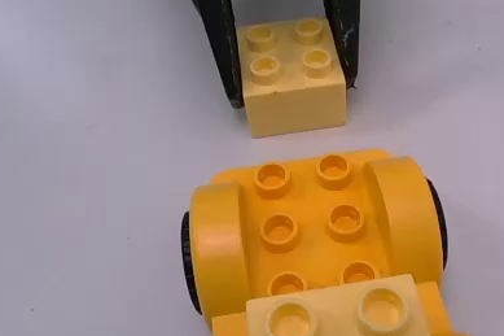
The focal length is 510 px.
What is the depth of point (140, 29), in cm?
21.1
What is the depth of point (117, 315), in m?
0.135
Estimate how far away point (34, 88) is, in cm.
19.1
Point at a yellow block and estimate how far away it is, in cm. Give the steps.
Location: (277, 227)
Endpoints: (191, 250), (435, 209)
Span in pixels = √((435 - 191)² + (250 - 209)²) = 247 px
True span ≈ 5.5 cm
Distance from the camera = focal length × true span / span in pixels = 510 × 5.5 / 247 = 11.4 cm
